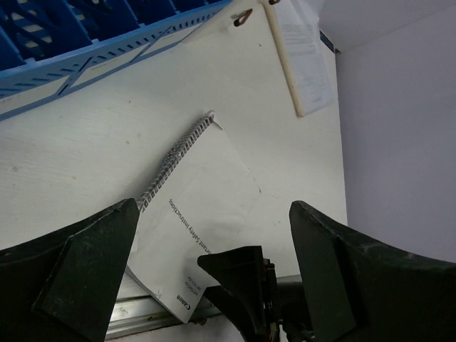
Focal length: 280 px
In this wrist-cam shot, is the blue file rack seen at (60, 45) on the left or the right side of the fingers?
Left.

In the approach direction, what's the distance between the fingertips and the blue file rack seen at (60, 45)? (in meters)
0.15 m.

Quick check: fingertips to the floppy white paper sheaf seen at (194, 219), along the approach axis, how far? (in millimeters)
128 mm.

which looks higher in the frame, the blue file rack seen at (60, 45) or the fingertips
The blue file rack seen at (60, 45).

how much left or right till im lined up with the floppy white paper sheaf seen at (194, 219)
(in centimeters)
4 cm to the left.

